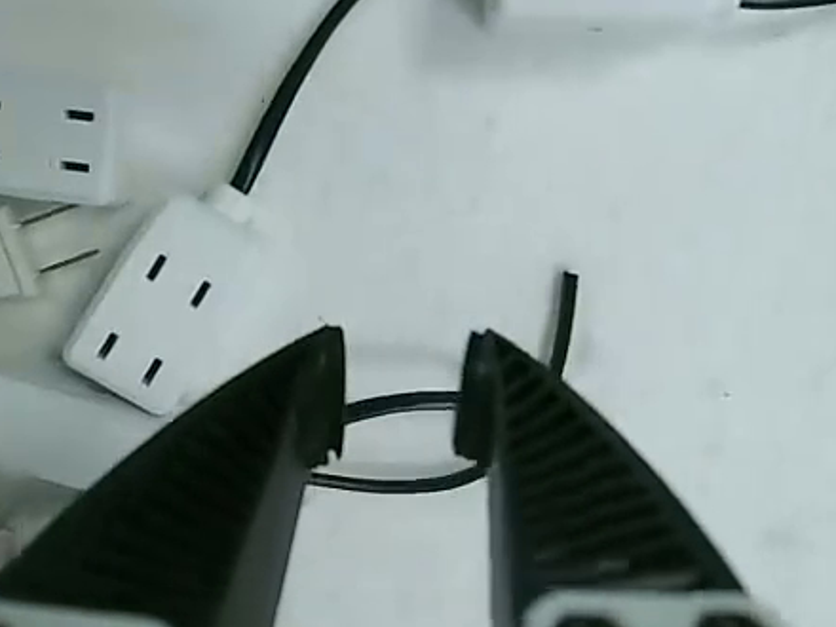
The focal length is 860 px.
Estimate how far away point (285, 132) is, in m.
0.222
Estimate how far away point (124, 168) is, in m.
0.208
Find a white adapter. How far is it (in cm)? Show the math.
Location: (177, 322)
Edges: (131, 401), (251, 214)
Size in the image = √((251 - 131)² + (401 - 214)²) = 222 px
True size ≈ 5.4 cm
Depth = focal length · true size / size in the image = 860 · 5.4 / 222 = 20.9 cm
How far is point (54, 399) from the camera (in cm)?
20.7
